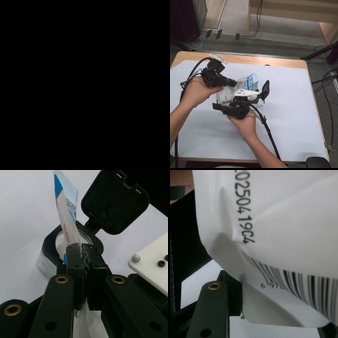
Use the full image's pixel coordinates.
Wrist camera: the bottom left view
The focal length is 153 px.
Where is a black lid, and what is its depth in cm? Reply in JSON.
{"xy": [115, 201], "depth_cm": 19.7}
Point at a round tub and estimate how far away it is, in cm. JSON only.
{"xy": [52, 257], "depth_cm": 19.7}
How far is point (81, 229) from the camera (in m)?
0.227
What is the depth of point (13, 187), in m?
0.324
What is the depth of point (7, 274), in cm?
25.0
